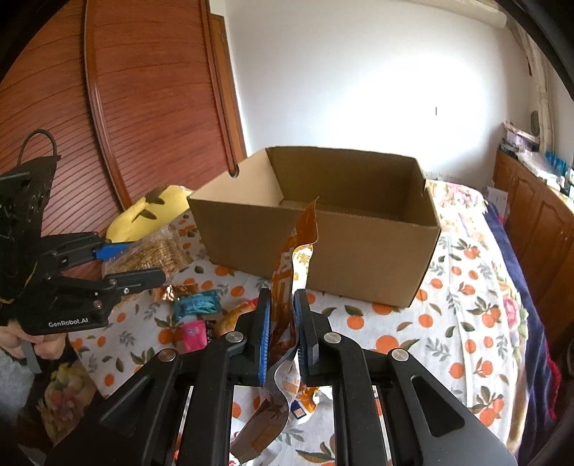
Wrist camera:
the spot at (209, 326) distance from viewpoint:
9.4 inches
farther one between the spot at (463, 233) and the spot at (324, 135):
the spot at (324, 135)
depth to the spot at (276, 343):
3.8 inches
the spot at (350, 86) distance from viewpoint:
58.6 inches
